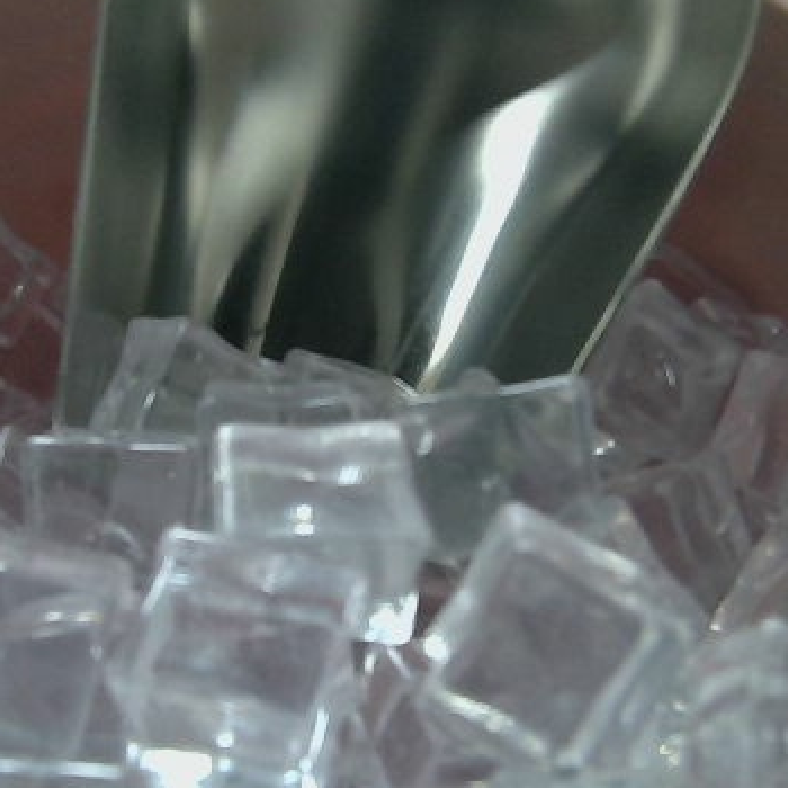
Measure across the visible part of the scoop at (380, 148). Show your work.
Actual size ≈ 9.6 cm
Opposite edges: (86, 148), (703, 148)
Size in the image = 703 - 86 = 617 px
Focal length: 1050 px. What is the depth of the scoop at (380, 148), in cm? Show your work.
Distance from the camera = focal length * actual size / size in the image = 1050 * 9.6 / 617 = 16.3 cm
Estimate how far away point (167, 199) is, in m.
0.168
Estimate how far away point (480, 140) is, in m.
0.166
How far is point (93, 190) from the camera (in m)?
0.164
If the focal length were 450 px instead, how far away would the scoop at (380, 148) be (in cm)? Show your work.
Distance from the camera = focal length * actual size / size in the image = 450 * 9.6 / 617 = 7.0 cm
